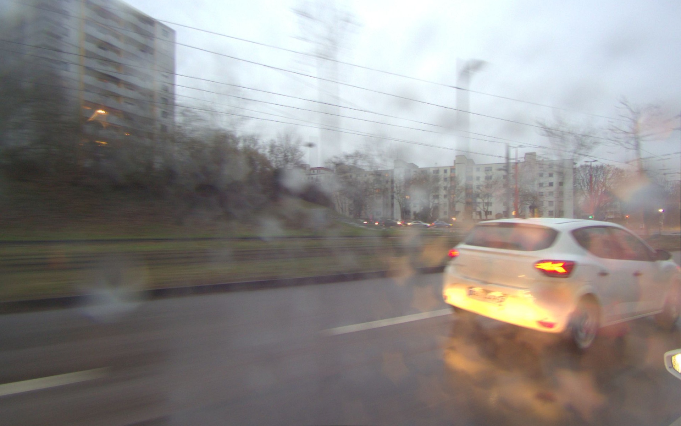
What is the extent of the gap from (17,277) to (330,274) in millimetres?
6394

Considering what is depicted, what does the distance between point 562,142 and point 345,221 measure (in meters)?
31.1

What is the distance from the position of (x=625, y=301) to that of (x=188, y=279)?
713 centimetres

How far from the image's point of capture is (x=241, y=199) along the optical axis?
37765mm

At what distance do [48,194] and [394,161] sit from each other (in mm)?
27931

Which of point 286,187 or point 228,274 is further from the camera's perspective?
point 286,187

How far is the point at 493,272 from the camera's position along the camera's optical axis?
3563mm

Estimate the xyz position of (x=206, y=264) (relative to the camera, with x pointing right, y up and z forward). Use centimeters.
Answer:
(-353, -122, 903)

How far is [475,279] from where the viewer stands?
371 centimetres

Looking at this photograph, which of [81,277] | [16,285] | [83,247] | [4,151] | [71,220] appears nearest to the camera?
[16,285]

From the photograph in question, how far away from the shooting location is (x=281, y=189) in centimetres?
4551

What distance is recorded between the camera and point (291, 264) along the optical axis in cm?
910

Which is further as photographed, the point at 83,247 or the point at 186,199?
the point at 186,199

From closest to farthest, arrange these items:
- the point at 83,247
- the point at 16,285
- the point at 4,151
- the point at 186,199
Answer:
1. the point at 16,285
2. the point at 83,247
3. the point at 4,151
4. the point at 186,199

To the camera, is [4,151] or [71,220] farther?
[71,220]

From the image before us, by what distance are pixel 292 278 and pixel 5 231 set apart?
25.7 meters

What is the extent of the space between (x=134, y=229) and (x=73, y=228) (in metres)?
3.74

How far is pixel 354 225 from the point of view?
43.1 metres

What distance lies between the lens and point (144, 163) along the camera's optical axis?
36.8 meters

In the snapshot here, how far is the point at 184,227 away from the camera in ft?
96.0

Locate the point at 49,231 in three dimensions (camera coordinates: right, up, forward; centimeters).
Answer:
(-2021, -105, 2399)

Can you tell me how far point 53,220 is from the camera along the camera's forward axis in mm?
25477

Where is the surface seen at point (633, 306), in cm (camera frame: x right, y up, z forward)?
(381, -115, 458)
